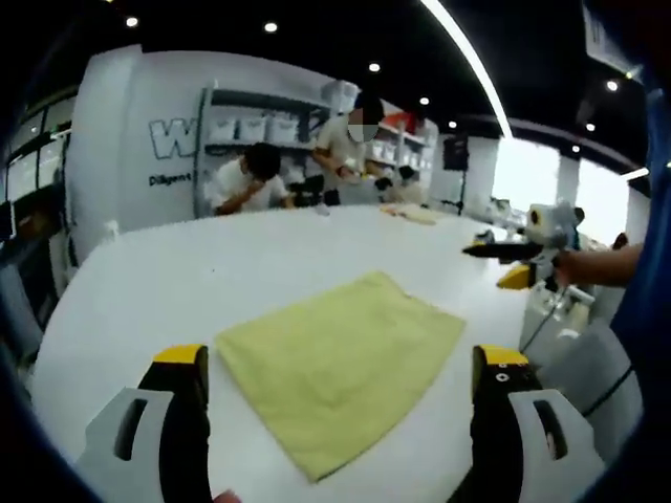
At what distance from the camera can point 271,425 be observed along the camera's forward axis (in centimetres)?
9.0

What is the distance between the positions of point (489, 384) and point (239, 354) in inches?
5.51

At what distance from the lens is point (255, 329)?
0.139 metres

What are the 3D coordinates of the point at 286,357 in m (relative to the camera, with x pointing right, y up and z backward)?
(-0.033, -0.063, -0.123)

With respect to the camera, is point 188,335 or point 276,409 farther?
point 188,335

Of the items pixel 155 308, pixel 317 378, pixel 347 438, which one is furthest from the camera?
pixel 155 308

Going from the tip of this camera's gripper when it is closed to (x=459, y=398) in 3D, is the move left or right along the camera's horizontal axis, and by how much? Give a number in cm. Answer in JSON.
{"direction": "right", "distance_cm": 7.1}

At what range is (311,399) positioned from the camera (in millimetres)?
103

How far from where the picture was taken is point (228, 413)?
0.092 m

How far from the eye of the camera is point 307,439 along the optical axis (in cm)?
8.5

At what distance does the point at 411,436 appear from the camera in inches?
3.24

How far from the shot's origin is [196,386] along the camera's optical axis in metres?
0.065

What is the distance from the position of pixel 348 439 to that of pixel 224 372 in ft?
0.278

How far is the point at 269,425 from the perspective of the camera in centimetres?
9.0

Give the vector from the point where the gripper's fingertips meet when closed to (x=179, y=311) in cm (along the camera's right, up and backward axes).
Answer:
(-13.4, 0.2, -2.3)

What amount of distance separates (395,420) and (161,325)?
0.187 meters

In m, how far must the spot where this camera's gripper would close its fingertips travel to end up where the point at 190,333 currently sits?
0.112

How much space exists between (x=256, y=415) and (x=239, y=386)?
22 mm

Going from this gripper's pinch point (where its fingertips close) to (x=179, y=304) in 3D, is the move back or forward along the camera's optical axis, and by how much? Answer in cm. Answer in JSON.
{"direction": "forward", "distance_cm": 2.9}

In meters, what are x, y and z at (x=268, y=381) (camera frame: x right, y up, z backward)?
(-0.042, -0.075, -0.110)

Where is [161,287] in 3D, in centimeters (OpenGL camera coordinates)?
(-17.9, -3.4, -16.8)

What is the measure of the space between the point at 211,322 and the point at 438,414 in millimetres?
164

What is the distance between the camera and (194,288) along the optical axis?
0.169 metres

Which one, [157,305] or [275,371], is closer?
[275,371]

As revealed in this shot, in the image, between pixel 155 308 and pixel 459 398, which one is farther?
pixel 155 308

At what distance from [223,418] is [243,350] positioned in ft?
0.161

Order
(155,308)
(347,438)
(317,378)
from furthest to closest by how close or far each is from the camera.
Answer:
(155,308), (317,378), (347,438)
